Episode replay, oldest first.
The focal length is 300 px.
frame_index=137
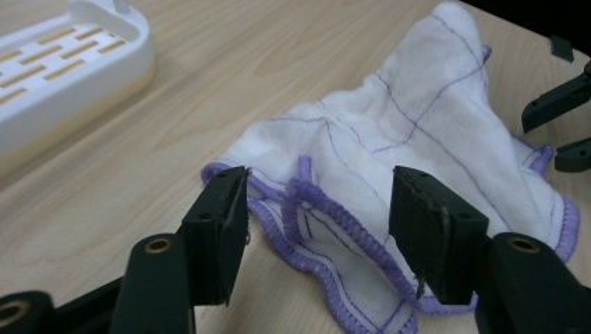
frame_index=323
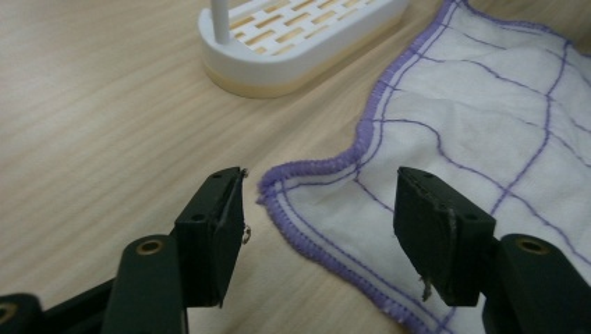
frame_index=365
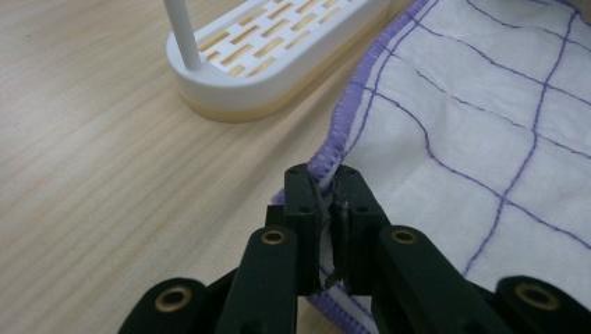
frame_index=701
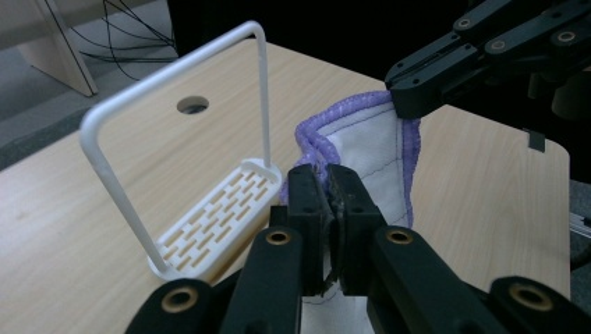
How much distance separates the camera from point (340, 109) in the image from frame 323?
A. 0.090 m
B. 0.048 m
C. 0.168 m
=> C
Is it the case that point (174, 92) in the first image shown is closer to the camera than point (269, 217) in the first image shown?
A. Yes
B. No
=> B
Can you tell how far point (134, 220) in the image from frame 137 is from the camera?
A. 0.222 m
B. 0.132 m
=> B
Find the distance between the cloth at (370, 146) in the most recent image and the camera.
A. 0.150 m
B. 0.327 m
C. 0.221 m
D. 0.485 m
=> A
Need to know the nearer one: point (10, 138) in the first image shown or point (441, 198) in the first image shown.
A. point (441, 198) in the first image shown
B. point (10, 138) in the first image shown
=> A
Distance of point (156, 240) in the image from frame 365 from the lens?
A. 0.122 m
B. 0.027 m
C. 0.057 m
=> A
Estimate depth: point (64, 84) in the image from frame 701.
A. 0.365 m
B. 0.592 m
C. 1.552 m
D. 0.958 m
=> C
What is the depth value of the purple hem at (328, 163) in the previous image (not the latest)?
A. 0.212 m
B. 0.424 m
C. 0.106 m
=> C
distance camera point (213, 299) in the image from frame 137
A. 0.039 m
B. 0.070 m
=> B
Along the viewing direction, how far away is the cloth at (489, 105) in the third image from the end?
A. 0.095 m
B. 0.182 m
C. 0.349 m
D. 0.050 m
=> B
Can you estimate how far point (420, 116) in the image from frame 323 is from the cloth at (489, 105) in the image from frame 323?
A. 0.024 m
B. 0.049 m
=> B
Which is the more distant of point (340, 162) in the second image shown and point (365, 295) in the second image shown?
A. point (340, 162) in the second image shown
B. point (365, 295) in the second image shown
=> A
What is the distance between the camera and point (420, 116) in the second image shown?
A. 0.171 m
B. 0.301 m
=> A
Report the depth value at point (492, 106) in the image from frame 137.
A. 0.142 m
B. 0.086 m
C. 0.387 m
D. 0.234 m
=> D
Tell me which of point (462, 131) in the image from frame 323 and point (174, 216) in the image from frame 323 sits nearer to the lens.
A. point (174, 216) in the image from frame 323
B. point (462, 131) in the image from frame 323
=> A
